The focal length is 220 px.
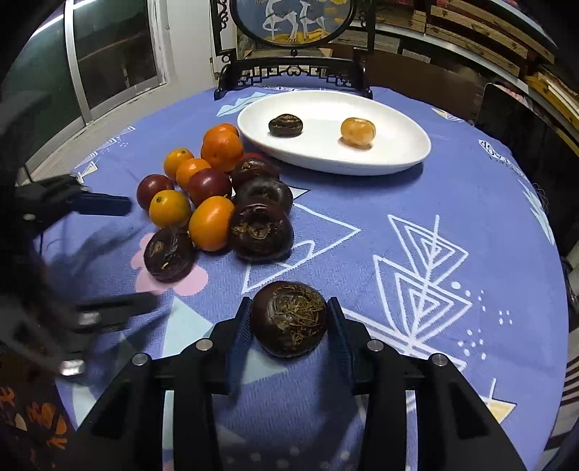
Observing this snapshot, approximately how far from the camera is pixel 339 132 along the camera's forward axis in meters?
0.27

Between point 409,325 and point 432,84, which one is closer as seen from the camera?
point 409,325

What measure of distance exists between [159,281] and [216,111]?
0.38 meters

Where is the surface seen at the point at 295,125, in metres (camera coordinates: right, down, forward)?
(0.006, -0.149, 0.246)

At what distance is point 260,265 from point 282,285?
4.6 cm

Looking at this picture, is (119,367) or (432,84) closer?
(119,367)

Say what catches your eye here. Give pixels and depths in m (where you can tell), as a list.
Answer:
- counter [415, 202]: 0.196 m
- round painted panel [293, 21]

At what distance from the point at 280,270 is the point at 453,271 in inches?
5.50

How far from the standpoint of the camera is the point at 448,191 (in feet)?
0.69

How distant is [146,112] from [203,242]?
1.39m

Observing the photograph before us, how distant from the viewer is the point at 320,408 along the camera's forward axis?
95mm

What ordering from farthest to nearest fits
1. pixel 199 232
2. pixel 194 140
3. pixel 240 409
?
pixel 194 140 → pixel 199 232 → pixel 240 409

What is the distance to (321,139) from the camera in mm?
259

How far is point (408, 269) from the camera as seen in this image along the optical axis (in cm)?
15.0

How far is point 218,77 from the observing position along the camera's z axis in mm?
1168

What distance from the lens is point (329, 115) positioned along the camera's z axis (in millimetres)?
313

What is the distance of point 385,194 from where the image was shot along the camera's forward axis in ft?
0.66

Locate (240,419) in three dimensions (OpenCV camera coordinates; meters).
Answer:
(-0.027, 0.092, 0.090)
